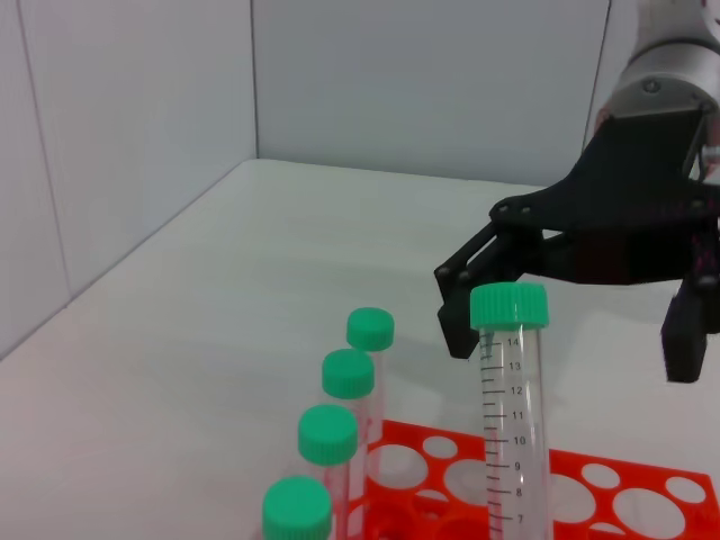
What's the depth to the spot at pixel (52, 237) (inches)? about 19.0 in
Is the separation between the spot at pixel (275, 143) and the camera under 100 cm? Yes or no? yes
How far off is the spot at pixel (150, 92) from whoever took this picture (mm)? about 577 mm
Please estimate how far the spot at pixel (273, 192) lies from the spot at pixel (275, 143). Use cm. about 12.3 cm
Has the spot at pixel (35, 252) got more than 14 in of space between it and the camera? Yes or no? yes
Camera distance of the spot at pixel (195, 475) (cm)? about 36.9 cm
